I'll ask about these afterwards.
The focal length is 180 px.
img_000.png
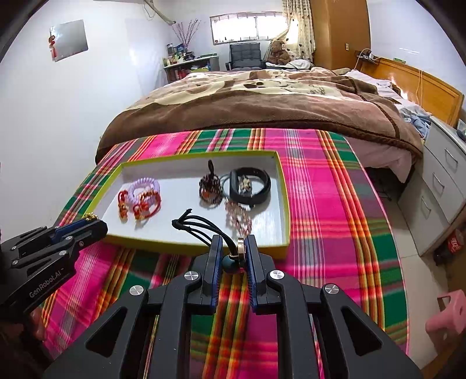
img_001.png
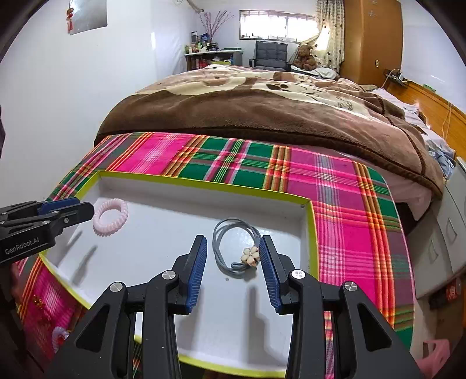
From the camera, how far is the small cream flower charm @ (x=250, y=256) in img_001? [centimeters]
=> approximately 13.7 cm
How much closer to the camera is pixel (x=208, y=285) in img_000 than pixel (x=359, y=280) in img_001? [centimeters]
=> 5.5 cm
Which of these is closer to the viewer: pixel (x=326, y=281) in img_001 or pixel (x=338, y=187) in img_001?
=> pixel (x=326, y=281) in img_001
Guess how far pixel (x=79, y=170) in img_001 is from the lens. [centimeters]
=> approximately 26.0 cm
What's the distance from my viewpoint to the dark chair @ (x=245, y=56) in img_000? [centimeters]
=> approximately 203.6 cm
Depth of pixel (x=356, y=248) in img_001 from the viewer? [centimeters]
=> approximately 15.1 cm
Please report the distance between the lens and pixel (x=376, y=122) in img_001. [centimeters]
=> approximately 54.7 cm
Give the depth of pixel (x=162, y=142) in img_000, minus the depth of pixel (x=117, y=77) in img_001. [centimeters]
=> -74.4 cm
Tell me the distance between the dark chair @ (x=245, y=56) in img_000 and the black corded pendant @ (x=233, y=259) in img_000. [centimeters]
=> approximately 284.6 cm
